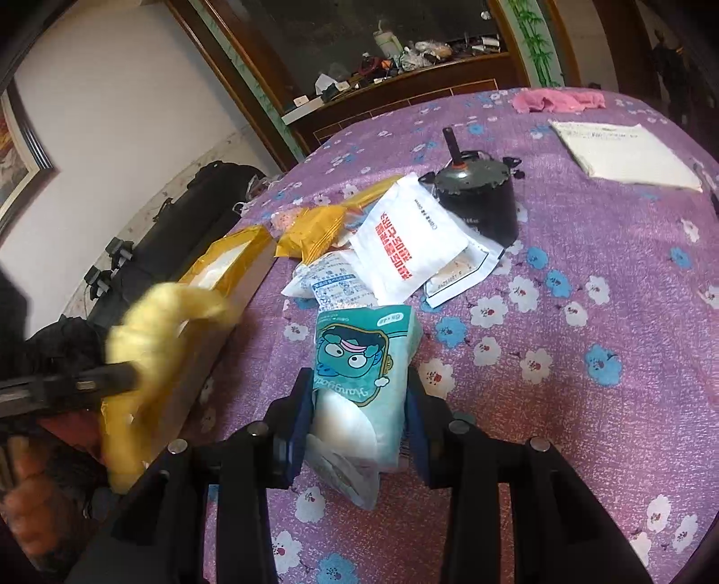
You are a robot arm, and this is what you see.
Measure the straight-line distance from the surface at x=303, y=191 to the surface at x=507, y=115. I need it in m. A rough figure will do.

0.40 m

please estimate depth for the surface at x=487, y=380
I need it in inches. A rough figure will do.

5 in

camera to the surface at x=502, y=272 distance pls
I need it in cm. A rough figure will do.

17 cm

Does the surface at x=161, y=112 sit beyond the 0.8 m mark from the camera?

Yes

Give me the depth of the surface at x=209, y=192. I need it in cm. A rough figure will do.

121 cm

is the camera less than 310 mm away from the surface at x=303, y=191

No

